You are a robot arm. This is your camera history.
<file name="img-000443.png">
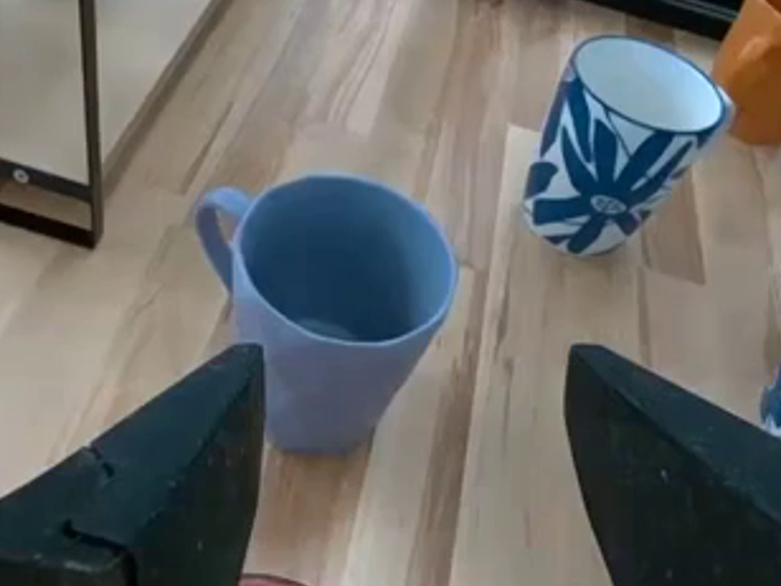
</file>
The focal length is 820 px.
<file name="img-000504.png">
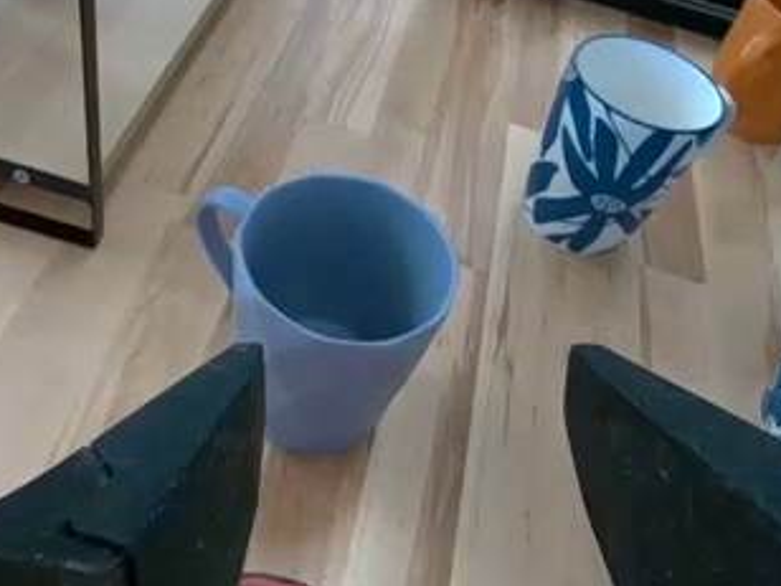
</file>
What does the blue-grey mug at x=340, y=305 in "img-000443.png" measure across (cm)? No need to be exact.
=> I'd estimate 9 cm.
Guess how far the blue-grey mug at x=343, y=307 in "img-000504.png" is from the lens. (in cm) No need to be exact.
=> Maybe 39 cm.
